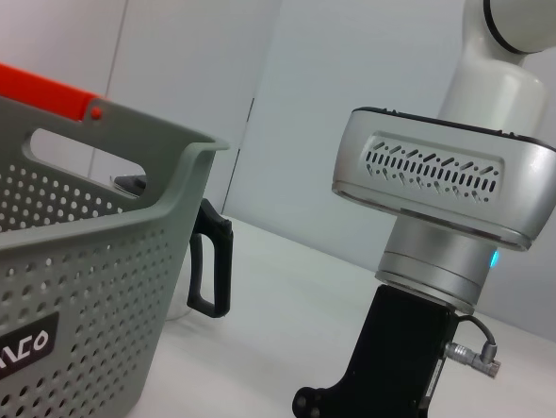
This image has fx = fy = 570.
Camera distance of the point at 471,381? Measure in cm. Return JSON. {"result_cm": 60.5}
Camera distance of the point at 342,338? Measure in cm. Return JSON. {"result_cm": 61.3}
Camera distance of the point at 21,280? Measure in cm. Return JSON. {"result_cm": 22.7}
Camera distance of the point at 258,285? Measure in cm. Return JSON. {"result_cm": 69.6}
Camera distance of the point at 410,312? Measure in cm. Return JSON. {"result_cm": 31.7}
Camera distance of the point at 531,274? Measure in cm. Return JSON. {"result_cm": 82.8}
